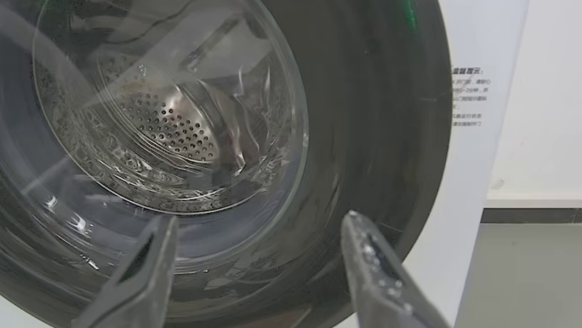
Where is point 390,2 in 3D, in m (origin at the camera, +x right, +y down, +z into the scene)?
(0.059, -0.097, 0.269)

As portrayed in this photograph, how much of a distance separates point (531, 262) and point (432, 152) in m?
0.720

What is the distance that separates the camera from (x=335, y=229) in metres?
0.348

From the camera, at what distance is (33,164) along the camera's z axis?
0.400 metres

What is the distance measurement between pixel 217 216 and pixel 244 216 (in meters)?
0.035

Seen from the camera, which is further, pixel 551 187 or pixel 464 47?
pixel 551 187

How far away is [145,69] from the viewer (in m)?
0.387

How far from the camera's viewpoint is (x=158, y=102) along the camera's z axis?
40.5 cm

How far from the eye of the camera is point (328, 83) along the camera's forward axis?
31.1 centimetres

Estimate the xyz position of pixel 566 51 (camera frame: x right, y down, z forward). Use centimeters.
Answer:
(48.5, -19.7, 79.5)

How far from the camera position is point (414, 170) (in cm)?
30.7

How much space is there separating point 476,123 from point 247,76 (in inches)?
7.40

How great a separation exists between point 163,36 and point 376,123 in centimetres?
19.9

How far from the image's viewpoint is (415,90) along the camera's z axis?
0.289 meters

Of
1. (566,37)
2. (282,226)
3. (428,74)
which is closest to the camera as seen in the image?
(428,74)

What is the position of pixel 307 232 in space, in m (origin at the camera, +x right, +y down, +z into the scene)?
(0.014, 0.059, 0.364)

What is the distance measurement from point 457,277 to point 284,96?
0.232 meters

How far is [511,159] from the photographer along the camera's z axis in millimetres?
893

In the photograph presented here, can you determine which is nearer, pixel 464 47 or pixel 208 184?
pixel 464 47

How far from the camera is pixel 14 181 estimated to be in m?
0.390

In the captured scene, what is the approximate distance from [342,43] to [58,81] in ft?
0.891

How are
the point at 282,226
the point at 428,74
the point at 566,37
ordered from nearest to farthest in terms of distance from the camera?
the point at 428,74 < the point at 282,226 < the point at 566,37

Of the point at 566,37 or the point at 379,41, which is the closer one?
the point at 379,41
